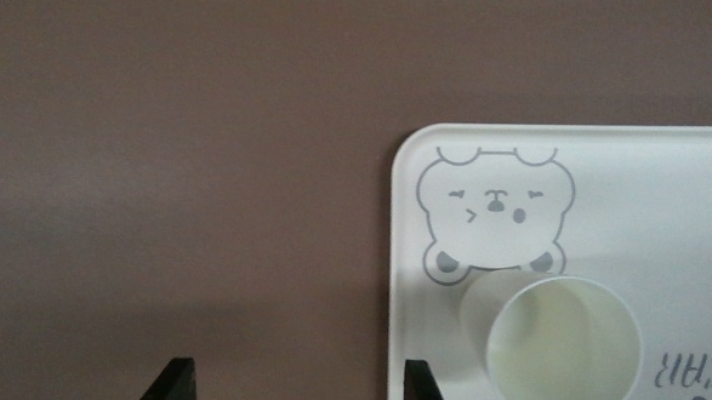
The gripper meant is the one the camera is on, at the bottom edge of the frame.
### Would a 9.8 cm advance of the TCP along its approach vector fall short of the cup? Yes or no?
yes

### Where is the tray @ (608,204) left-right relative to the gripper fingers, and how far?
19.3 cm to the right, more or less.

### Which way in the onboard image, up or down, gets the tool pointing at the tray?
The gripper should go up.

### Tell me the distance from the viewpoint to the tray.
I'd estimate 30.4 cm.

